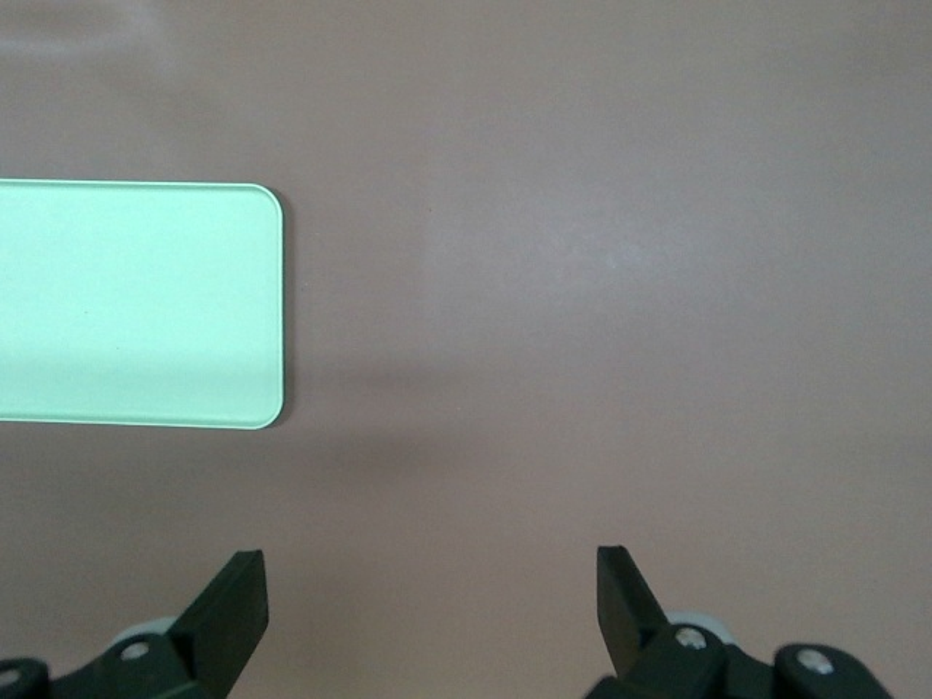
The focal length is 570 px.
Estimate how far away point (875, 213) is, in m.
0.581
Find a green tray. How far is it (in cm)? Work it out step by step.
Pixel: (140, 287)
Opposite edges: (138, 424), (143, 184)
Size in pixels = √((143 − 138)² + (424 − 184)²) = 240 px
Real size ≈ 26.7 cm
Depth = focal length × real size ÷ size in pixels = 570 × 26.7 ÷ 240 = 63.4 cm
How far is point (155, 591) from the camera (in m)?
0.656
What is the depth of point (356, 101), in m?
0.591
